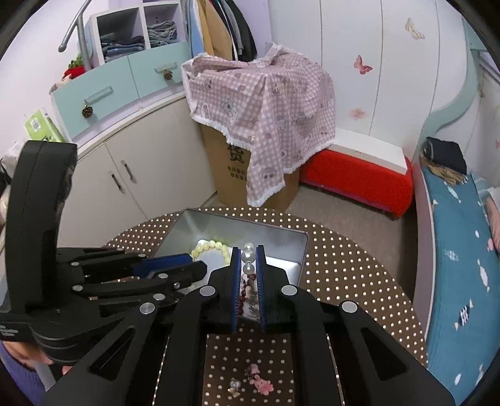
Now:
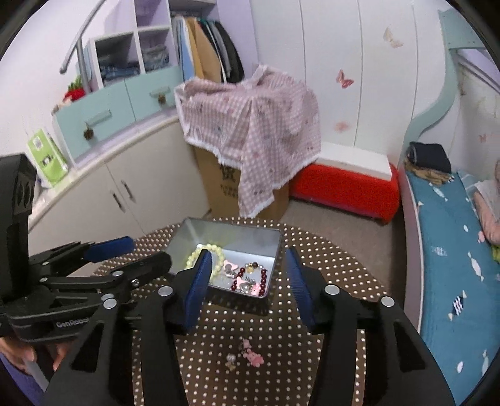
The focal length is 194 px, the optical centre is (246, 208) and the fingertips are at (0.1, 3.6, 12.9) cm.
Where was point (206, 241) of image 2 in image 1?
[209, 237]
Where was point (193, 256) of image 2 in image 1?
[193, 254]
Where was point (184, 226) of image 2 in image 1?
[183, 218]
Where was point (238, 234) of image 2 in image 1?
[250, 232]
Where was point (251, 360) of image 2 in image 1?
[259, 387]
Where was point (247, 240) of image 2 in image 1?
[259, 239]
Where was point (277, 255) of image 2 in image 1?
[304, 261]
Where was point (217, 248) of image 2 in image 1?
[223, 246]
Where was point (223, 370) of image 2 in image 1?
[225, 396]
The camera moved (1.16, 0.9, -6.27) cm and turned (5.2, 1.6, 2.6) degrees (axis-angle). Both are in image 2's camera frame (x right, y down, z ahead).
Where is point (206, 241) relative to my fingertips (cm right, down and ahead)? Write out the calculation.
Match in image 1: (209, 237)
Lens distortion: small
Corrected for the turn = (209, 237) rotated by (-5.2, -1.6, -2.6) degrees = (204, 257)
Shift in y = 257 - 241 = 16 px
Pixels from centre = 257 - 208 = 49 px
Depth = (focal length · move down - pixels from centre · move ahead) / shift = (194 · 0.9 - 49 · (-6.27)) / 16 = (174.6 - (-307.23)) / 16 = 481.83 / 16 = 30.1 cm
Right of the camera ≈ -6.3 cm
Down from the camera ≈ 5.3 cm
From the fingertips = (right, down, depth) - fingertips = (-6.3, 5.3, 30.1) - (0.1, 3.6, 12.9) = (-6.4, 1.7, 17.2) cm
Between the fingers? no
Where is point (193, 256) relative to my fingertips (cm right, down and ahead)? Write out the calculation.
Match in image 1: (193, 254)
Lens distortion: small
Corrected for the turn = (193, 254) rotated by (-5.2, -1.6, -2.6) degrees = (188, 276)
Shift in y = 276 - 256 = 20 px
Pixels from centre = 276 - 208 = 68 px
Depth = (focal length · move down - pixels from centre · move ahead) / shift = (194 · 0.9 - 68 · (-6.27)) / 20 = (174.6 - (-426.36)) / 20 = 600.96 / 20 = 30.0 cm
Right of the camera ≈ -8.6 cm
Down from the camera ≈ 7.8 cm
From the fingertips = (right, down, depth) - fingertips = (-8.6, 7.8, 30.0) - (0.1, 3.6, 12.9) = (-8.7, 4.2, 17.1) cm
Between the fingers? no
